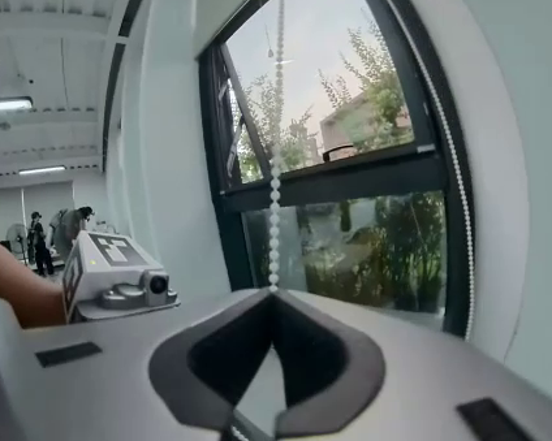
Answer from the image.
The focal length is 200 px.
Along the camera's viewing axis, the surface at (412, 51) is twenty-four centimetres out.
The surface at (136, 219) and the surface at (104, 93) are two hundred three centimetres apart.
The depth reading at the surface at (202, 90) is seventy centimetres.
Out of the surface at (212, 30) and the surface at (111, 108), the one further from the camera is the surface at (111, 108).
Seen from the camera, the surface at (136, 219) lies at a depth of one hundred twenty-four centimetres.
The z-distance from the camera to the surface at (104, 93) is one hundred seventy centimetres.
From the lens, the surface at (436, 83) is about twenty-two centimetres away.
